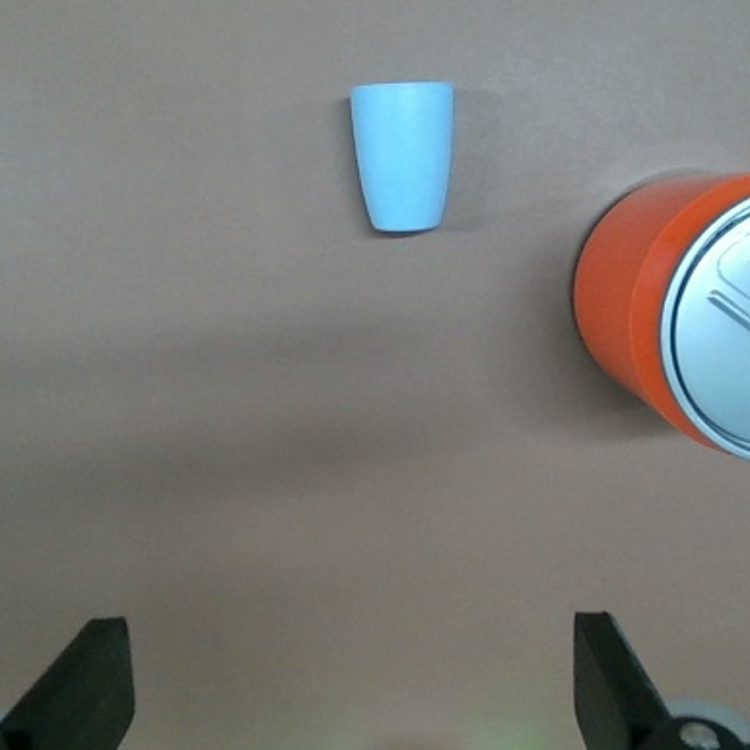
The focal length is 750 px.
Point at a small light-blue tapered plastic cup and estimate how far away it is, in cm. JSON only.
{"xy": [401, 119], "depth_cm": 53.8}
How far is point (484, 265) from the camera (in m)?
0.62
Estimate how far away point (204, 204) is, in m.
0.62
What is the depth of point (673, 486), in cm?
65.5
